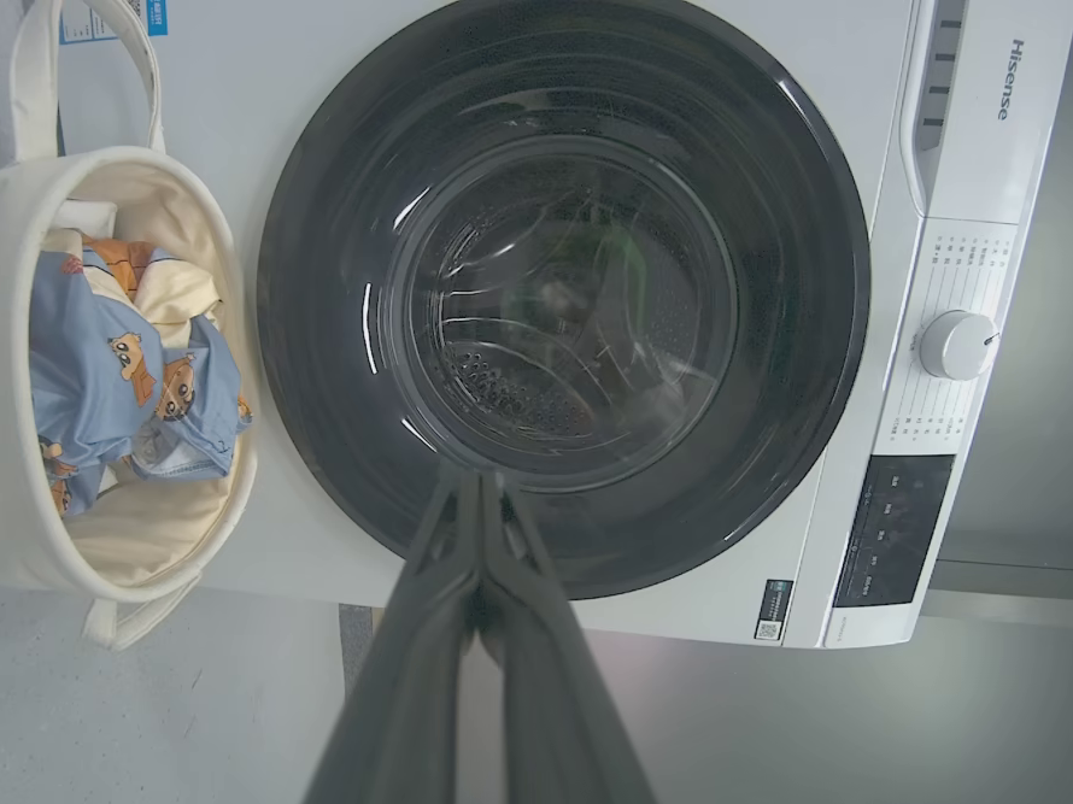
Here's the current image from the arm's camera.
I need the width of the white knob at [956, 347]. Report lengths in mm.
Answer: 53
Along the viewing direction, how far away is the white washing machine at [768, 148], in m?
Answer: 0.424
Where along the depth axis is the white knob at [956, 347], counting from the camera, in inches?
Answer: 17.9
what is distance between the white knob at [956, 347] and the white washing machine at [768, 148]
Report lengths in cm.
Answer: 21.8
